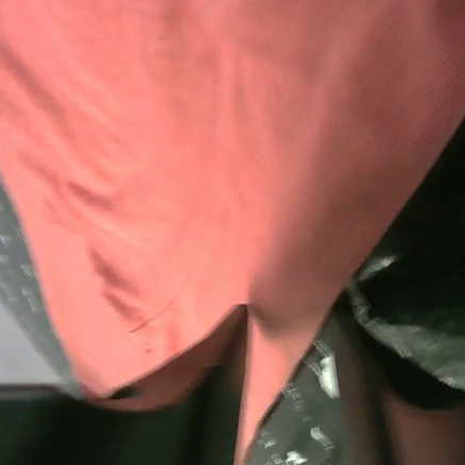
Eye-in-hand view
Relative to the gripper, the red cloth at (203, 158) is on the left.
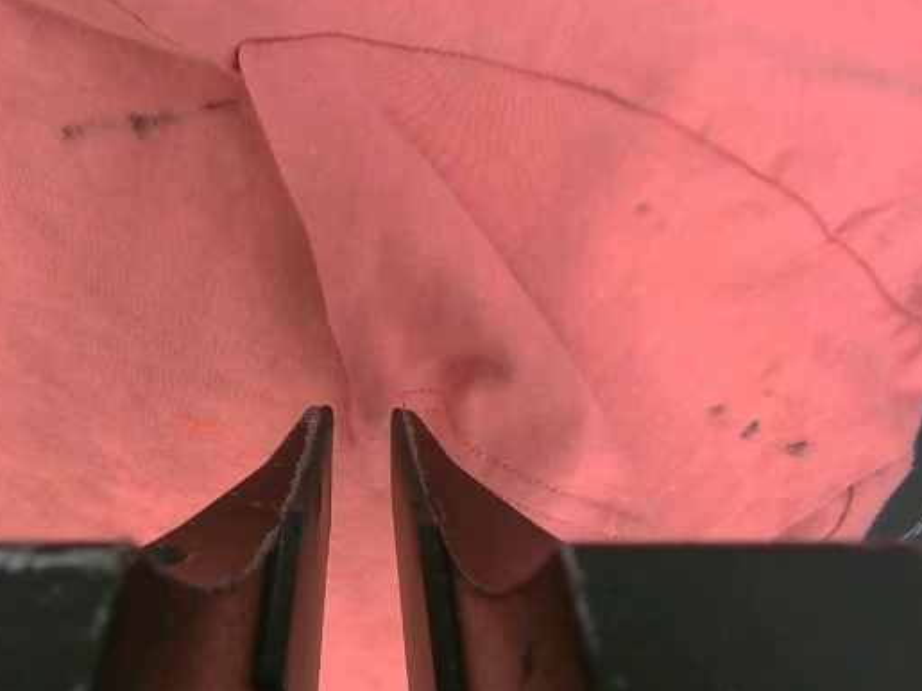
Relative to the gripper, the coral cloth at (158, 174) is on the left.
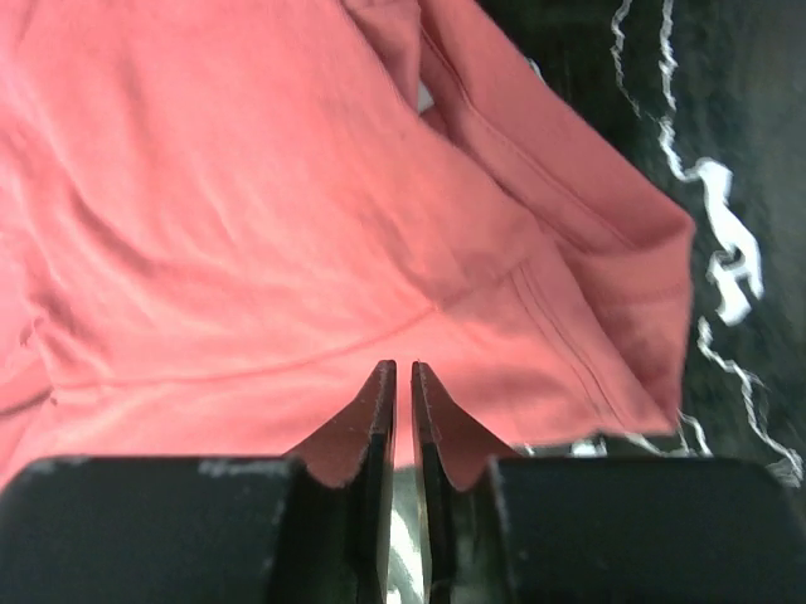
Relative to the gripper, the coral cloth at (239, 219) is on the left.
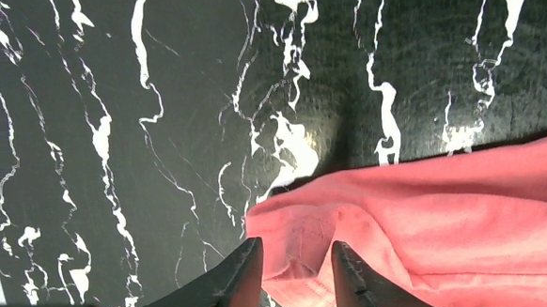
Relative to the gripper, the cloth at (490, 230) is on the right.
